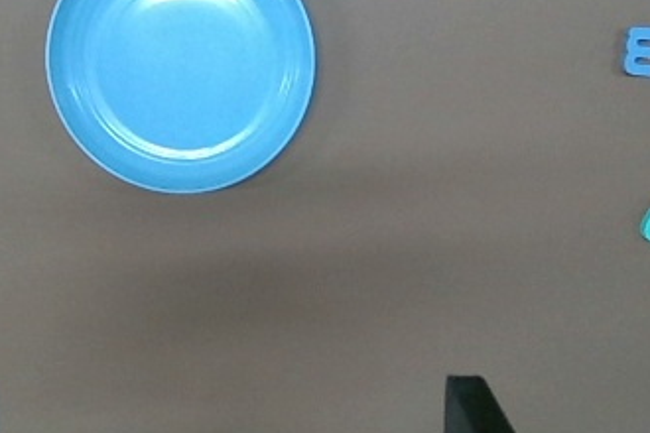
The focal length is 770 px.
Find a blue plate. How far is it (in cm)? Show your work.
Pixel: (178, 48)
Endpoints: (48, 59), (314, 59)
Size in the image = 314 - 48 = 266 px
True size ≈ 19.6 cm
Distance from the camera = focal length * true size / size in the image = 770 * 19.6 / 266 = 56.7 cm
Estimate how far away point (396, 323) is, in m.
0.608
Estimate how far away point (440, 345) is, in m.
0.610
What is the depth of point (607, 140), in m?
0.588
